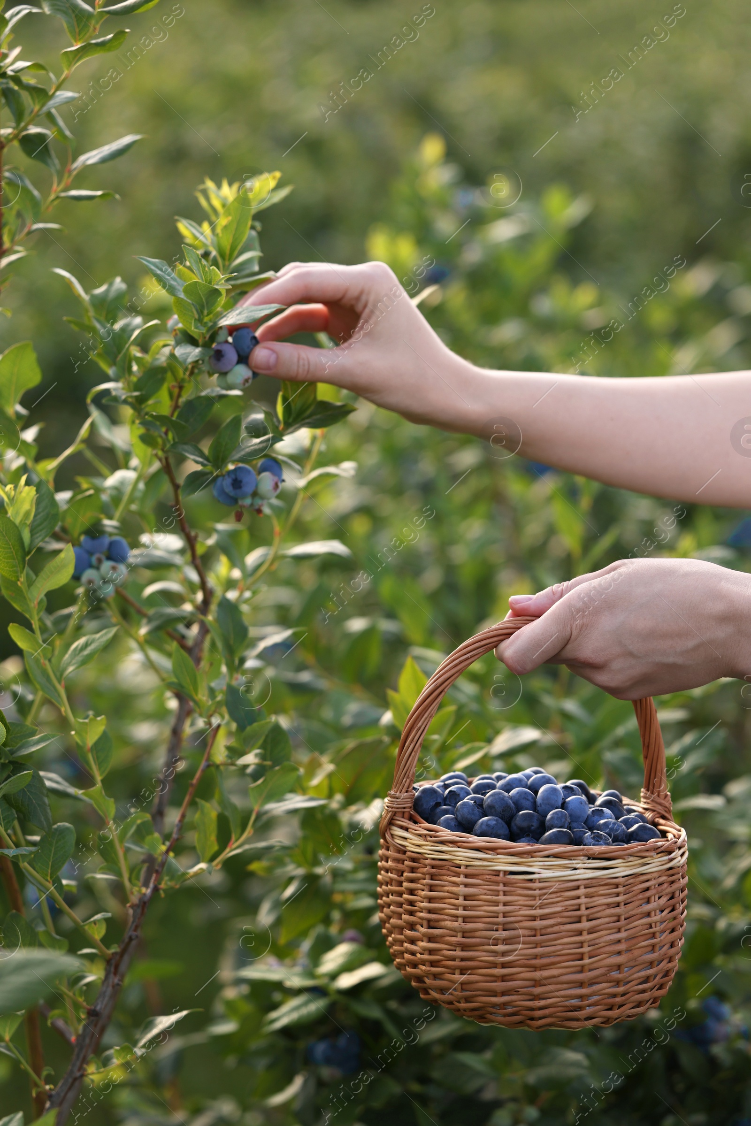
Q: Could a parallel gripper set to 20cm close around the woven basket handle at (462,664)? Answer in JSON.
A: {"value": true}
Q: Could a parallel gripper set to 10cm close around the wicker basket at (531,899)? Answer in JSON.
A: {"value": false}
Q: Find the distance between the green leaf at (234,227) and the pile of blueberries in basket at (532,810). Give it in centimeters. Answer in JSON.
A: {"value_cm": 42.0}
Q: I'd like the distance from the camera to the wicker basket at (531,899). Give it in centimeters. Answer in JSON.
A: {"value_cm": 84.1}
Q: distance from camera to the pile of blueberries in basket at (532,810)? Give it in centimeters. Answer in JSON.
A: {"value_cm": 90.2}
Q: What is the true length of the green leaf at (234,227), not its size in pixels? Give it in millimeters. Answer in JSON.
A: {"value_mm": 49}
